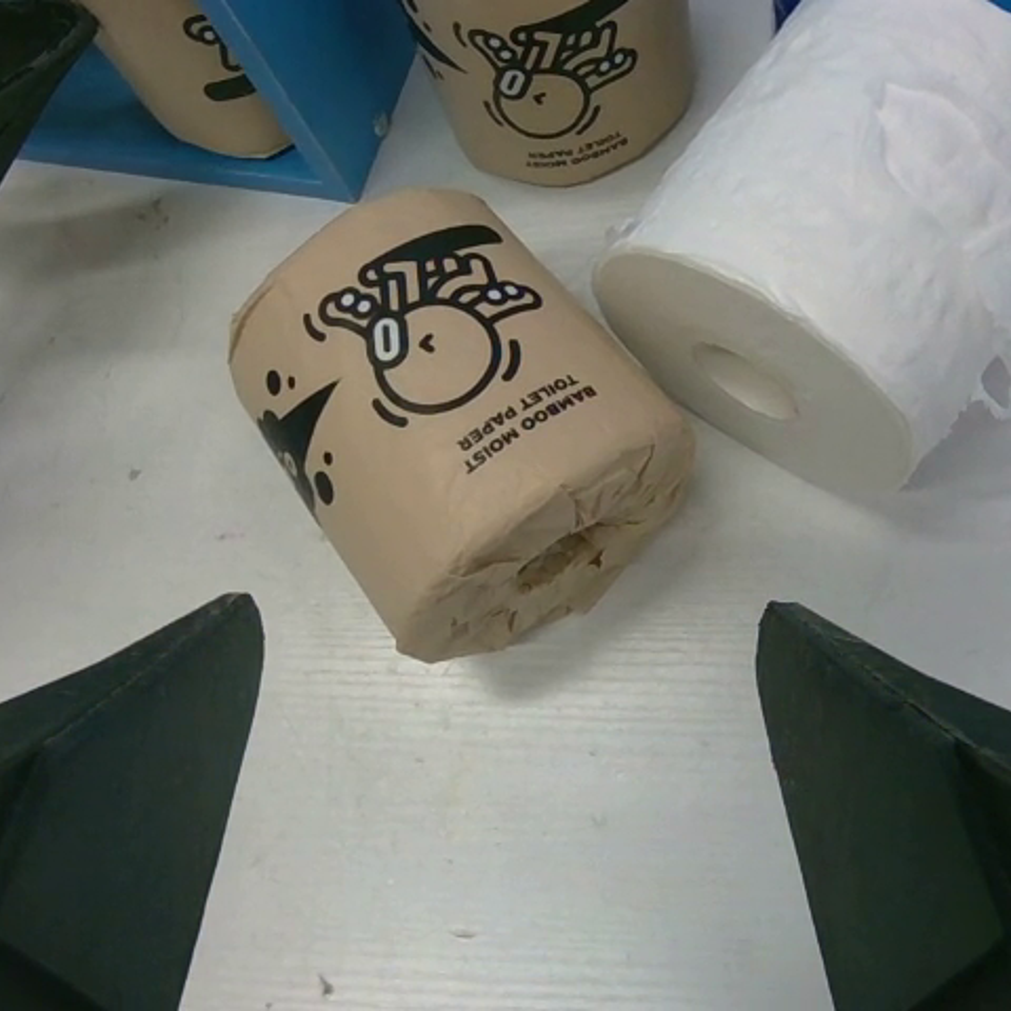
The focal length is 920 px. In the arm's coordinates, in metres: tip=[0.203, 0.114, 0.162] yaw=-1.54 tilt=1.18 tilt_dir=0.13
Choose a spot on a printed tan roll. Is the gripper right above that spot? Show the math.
Printed tan roll: at (477, 441)
Spot straight below the gripper: (625, 700)
Offset right in the image ≈ -0.025 m
Offset up in the image ≈ 0.058 m
Image right, in the arm's axes = (cos(yaw), sin(yaw)) = (cos(-1.54), sin(-1.54)) = (0.031, -1.000)
Image up, in the arm's axes = (-sin(yaw), cos(yaw)) = (1.000, 0.031)
Move = offset right × image right + offset up × image up = -0.025 × (0.031, -1.000) + 0.058 × (1.000, 0.031) = (0.057, 0.027) m
Goal = tip + move = (0.203, 0.114) + (0.057, 0.027) = (0.260, 0.141) m
Length of the move = √(0.057² + 0.027²) = 0.063 m
Lined up (within 0.02 m)? 0.063 ≥ 0.02, so no
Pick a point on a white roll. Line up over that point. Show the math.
White roll: at (837, 253)
Spot straight below the gripper: (625, 700)
Offset right in the image ≈ 0.066 m
Offset up in the image ≈ 0.096 m
Image right, in the arm's axes = (cos(yaw), sin(yaw)) = (cos(-1.54), sin(-1.54)) = (0.031, -1.000)
Image up, in the arm's axes = (-sin(yaw), cos(yaw)) = (1.000, 0.031)
Move = offset right × image right + offset up × image up = 0.066 × (0.031, -1.000) + 0.096 × (1.000, 0.031) = (0.098, -0.063) m
Goal = tip + move = (0.203, 0.114) + (0.098, -0.063) = (0.301, 0.051) m
Length of the move = √(0.098² + (-0.063)²) = 0.117 m
Lined up before the move (within 0.02 m)? 0.117 ≥ 0.02, so no
